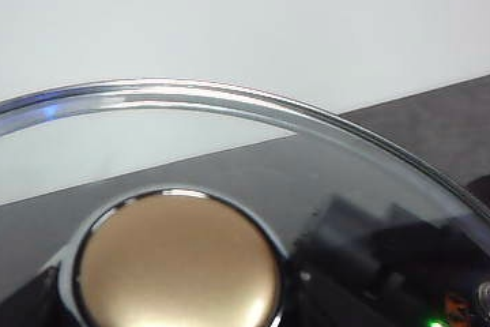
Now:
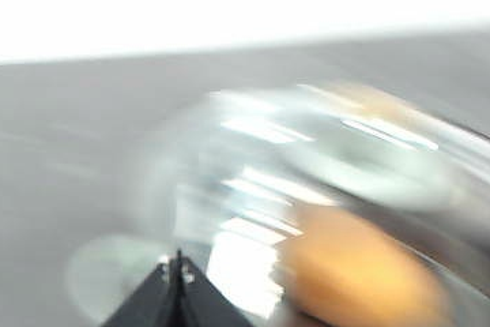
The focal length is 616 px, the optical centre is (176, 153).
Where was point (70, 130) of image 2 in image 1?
hidden
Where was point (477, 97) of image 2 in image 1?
hidden
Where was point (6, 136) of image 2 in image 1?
hidden
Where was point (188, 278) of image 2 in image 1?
on the gripper
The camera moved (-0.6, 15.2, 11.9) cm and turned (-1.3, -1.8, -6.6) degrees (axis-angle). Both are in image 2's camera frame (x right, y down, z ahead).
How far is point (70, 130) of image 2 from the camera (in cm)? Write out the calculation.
Match in image 1: hidden, so can't triangulate
Depth by eye ≈ 64.9 cm
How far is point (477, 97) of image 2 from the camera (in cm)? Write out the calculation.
Match in image 1: hidden, so can't triangulate
Depth by eye ≈ 70.0 cm
